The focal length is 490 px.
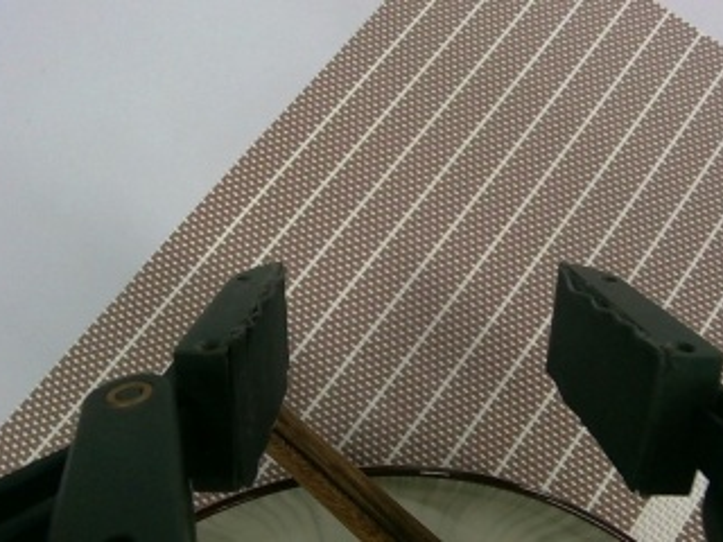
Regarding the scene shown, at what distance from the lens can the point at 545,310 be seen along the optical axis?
14.1 centimetres

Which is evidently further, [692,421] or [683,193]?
[683,193]

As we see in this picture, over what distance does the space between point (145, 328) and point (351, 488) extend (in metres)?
0.084

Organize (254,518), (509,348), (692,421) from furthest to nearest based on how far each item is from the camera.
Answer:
(509,348) → (254,518) → (692,421)

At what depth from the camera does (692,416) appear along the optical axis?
6.8 centimetres

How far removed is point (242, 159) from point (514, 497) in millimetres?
116

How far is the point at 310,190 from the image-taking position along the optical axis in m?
0.147

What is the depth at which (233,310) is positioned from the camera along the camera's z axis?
8.0 centimetres

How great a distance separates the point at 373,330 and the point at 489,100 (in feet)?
0.265

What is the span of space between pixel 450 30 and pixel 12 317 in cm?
15.8

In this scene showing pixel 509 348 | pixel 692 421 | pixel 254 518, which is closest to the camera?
pixel 692 421

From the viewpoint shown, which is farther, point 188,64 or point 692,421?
point 188,64

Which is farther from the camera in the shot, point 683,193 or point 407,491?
point 683,193

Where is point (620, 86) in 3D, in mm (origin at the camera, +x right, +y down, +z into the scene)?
(83, -59, 154)

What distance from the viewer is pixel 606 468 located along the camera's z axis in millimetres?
133

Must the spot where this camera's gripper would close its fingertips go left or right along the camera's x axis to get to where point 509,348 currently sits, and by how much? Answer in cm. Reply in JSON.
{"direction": "right", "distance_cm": 3.0}

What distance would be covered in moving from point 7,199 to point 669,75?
0.686 ft

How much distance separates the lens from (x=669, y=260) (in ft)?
0.472

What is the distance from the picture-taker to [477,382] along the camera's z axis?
137 millimetres

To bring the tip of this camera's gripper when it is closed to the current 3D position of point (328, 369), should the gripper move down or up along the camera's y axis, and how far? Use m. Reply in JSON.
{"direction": "down", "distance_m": 0.021}

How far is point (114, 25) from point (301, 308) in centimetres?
10.9

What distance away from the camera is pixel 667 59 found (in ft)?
0.513

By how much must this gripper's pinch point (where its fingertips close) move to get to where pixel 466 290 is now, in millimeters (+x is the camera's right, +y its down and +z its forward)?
(18, -1, 30)

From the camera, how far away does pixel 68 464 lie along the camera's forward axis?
0.056m

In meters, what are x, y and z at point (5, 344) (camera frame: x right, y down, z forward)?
(-0.099, 0.020, 0.139)

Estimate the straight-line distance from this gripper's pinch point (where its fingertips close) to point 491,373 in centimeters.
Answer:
4.2

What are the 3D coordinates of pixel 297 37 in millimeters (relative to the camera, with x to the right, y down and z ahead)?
(-21, -75, 157)
